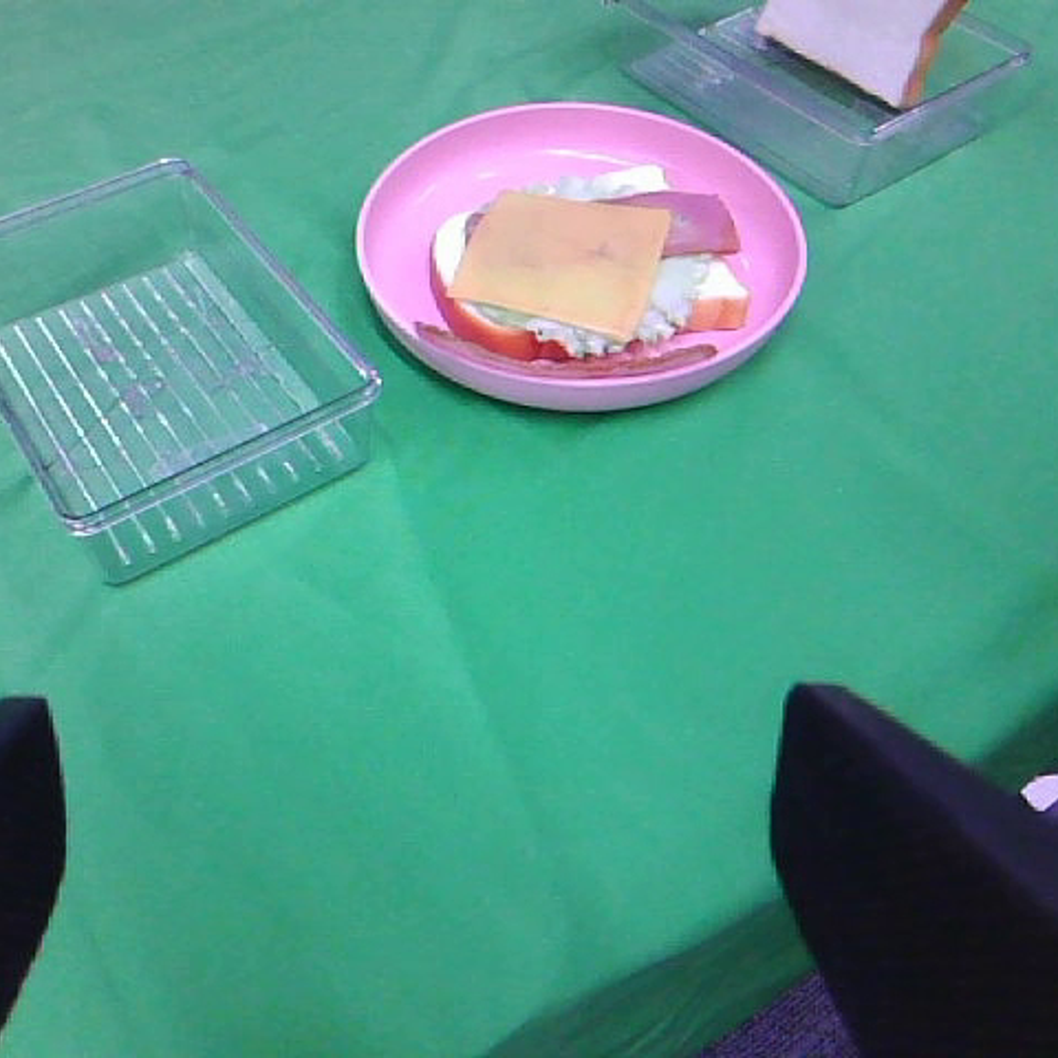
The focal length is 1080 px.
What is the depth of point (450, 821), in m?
0.366
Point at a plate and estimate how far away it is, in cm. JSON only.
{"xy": [490, 153], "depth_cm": 57.7}
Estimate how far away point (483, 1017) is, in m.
0.328
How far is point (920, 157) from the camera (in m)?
0.582
